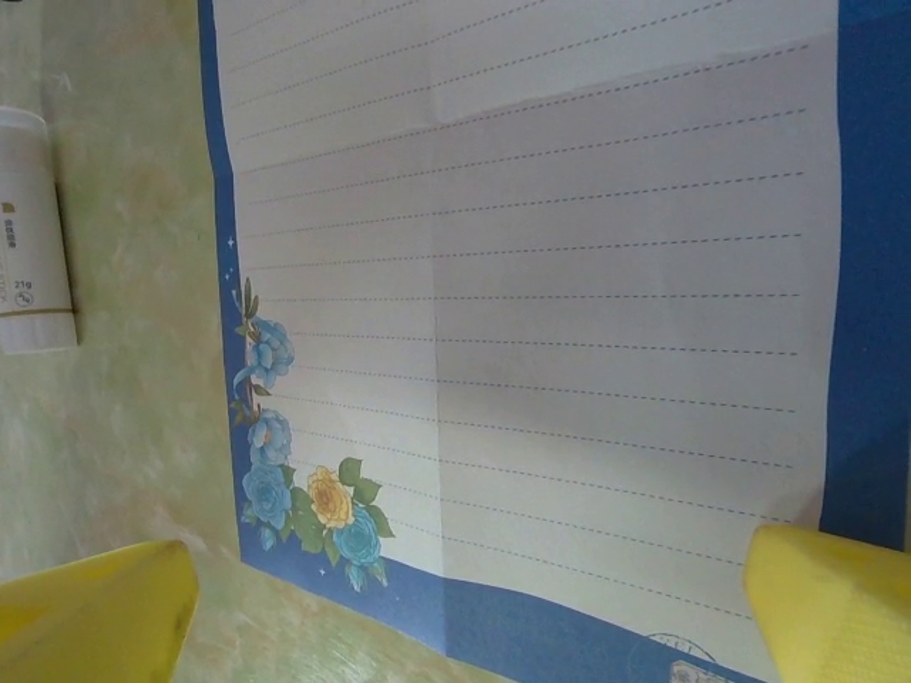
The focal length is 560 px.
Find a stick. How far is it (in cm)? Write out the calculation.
Position in the image: (32, 242)
Edge pixels: (39, 115), (39, 350)
Size in the image = 350 - 115 = 235 px
Real size ≈ 9.7 cm
Distance = focal length × real size / size in the image = 560 × 9.7 / 235 = 23.1 cm
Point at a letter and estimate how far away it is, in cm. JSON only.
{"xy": [541, 285], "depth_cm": 11.2}
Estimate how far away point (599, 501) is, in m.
0.109
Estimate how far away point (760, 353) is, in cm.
9.1
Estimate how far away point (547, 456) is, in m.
0.115
